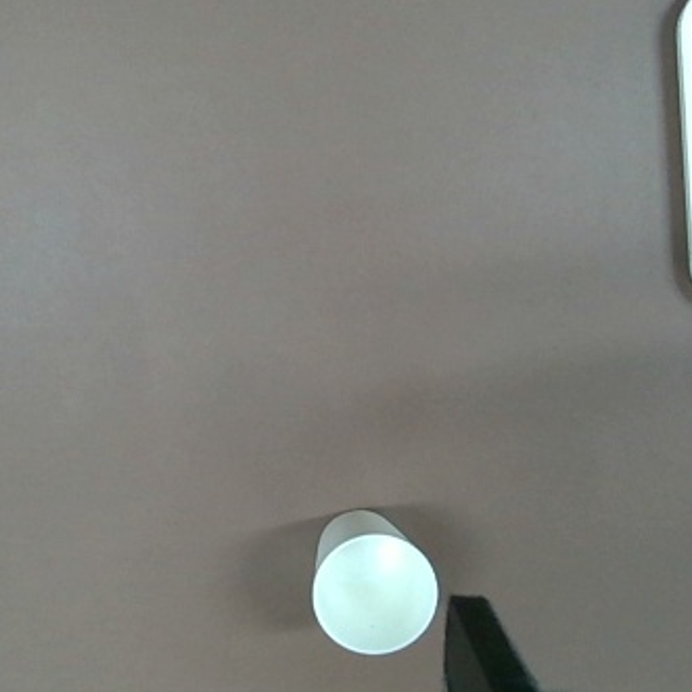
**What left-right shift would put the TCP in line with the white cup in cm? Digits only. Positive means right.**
8.2

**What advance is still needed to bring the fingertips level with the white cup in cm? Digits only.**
33.2

